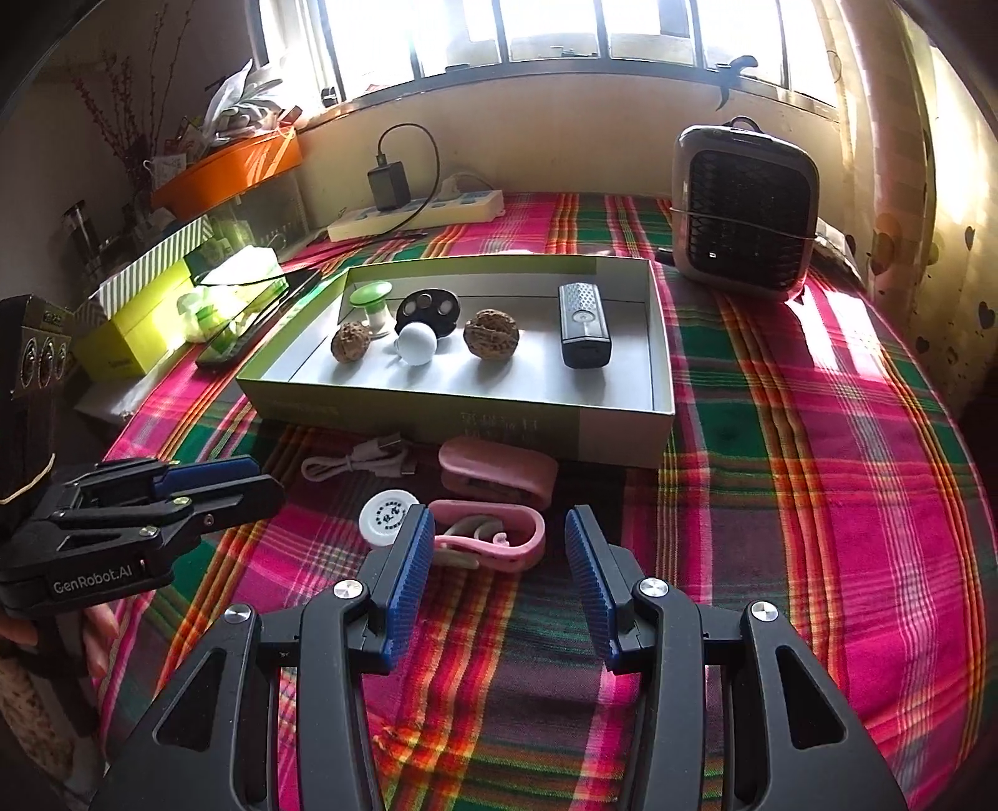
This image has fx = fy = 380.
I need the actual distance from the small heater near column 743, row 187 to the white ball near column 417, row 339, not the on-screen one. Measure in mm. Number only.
248
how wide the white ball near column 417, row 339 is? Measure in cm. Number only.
2.4
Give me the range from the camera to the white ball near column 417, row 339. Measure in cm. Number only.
22.1
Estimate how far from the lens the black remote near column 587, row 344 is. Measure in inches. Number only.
7.7
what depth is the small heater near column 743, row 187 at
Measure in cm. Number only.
18.9
